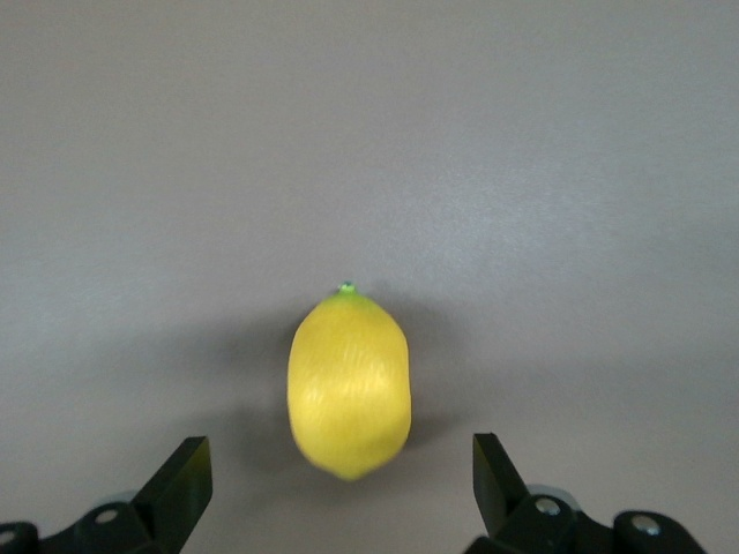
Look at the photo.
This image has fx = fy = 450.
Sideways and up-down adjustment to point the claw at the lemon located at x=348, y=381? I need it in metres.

right by 0.000m / up by 0.010m

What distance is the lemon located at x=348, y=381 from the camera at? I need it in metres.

0.199m

